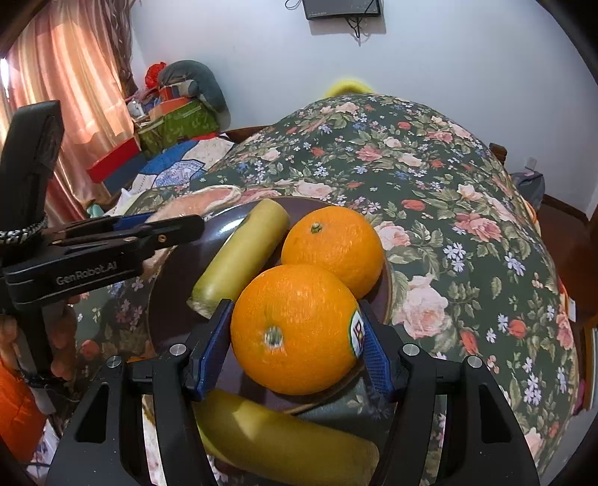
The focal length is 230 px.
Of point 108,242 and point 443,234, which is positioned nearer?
point 108,242

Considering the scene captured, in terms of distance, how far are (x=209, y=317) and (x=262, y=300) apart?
69 mm

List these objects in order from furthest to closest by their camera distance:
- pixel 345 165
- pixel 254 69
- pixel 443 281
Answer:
pixel 254 69 > pixel 345 165 > pixel 443 281

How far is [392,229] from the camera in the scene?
0.625 ft

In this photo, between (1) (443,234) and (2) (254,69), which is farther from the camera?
(2) (254,69)

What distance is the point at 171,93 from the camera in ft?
3.821

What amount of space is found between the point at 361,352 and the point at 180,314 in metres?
0.145

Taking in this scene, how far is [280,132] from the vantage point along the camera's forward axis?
504mm

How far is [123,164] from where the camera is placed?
2.698 ft

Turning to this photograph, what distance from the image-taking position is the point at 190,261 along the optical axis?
0.667 ft

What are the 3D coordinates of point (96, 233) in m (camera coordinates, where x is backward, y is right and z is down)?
(-0.132, -0.151, -0.011)

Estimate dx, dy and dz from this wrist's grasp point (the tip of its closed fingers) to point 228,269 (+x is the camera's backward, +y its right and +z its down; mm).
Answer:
(-31, -46, -21)

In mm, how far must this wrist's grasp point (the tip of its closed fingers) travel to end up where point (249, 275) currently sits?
51

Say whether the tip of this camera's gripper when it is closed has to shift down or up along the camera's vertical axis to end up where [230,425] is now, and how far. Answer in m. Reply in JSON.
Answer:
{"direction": "down", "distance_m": 0.039}

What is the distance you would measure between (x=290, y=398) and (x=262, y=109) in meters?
1.614

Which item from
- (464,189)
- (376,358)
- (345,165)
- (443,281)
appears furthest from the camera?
(345,165)

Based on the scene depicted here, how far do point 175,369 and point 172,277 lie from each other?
0.146 meters

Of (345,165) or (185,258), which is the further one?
(345,165)

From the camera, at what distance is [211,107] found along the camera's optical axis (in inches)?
52.46

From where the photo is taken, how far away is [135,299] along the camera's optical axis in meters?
0.190

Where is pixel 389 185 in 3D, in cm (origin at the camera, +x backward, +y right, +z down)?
(-25.4, 11.7, -7.5)

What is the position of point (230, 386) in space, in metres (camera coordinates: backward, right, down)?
(-0.127, -0.040, 0.090)

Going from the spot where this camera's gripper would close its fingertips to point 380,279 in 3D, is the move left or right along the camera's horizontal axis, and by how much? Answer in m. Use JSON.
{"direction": "right", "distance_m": 0.060}

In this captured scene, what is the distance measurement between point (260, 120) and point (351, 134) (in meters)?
1.280

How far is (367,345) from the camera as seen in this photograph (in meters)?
0.090

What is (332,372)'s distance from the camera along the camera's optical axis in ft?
0.276

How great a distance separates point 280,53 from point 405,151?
1221mm
